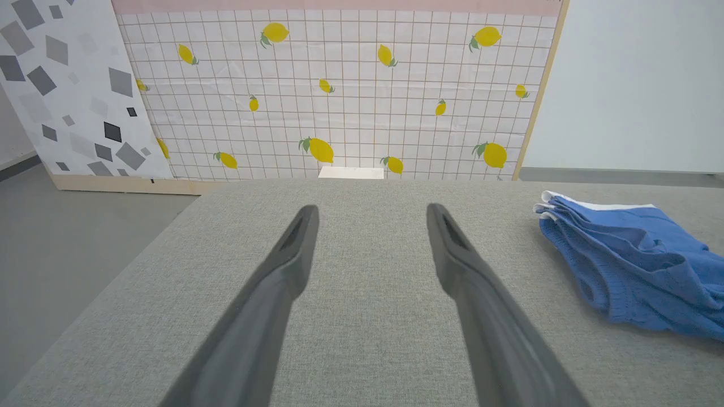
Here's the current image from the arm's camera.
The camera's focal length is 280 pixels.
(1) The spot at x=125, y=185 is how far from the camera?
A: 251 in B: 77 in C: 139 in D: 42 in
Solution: D
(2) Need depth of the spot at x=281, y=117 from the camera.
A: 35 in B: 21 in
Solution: A
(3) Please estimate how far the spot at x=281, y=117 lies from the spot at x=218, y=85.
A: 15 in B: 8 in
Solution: B
